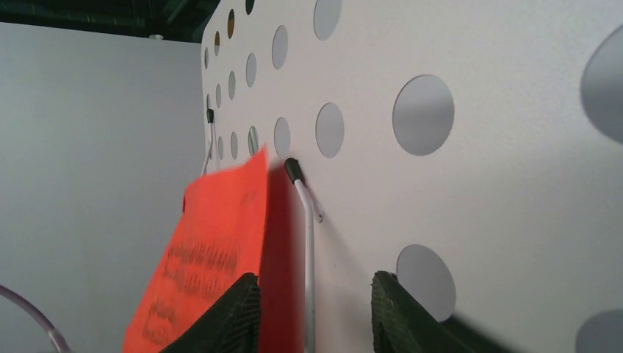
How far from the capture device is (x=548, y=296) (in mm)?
60

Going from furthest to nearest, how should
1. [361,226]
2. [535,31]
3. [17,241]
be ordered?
[17,241]
[361,226]
[535,31]

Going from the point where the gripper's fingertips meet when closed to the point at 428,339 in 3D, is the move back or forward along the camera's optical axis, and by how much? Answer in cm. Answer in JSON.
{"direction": "back", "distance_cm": 3.8}

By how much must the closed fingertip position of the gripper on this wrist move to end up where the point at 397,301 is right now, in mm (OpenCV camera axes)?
(17, -6, -24)

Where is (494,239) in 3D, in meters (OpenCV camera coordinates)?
(0.040, 0.013, 0.069)

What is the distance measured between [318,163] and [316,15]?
0.199ft

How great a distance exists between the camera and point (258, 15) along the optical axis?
0.183m

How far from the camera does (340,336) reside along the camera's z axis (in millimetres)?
124

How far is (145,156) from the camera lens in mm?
731

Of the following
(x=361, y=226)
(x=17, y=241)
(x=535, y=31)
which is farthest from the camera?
(x=17, y=241)

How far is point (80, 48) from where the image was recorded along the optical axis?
2.156 ft

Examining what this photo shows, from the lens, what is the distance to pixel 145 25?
8.397 feet

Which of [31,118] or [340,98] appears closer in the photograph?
[340,98]

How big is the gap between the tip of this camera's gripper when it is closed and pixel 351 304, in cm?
2.8

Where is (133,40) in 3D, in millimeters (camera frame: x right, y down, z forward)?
(-415, -320, 722)

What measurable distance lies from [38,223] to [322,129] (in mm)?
727

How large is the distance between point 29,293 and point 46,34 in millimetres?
508

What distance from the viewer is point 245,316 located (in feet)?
0.246

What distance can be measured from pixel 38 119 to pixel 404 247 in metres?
0.778

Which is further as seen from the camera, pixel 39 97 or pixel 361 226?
pixel 39 97

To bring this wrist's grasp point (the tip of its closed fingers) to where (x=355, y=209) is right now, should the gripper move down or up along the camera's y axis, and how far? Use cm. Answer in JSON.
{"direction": "up", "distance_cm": 2.3}

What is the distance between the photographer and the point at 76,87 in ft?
2.134

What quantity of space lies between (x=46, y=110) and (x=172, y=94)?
0.818ft

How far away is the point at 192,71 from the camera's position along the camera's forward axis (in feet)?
2.652

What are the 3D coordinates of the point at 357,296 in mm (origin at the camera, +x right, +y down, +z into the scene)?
(16, 42, 114)

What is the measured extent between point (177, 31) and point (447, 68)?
3.184m

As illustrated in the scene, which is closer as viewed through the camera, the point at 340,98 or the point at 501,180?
the point at 501,180
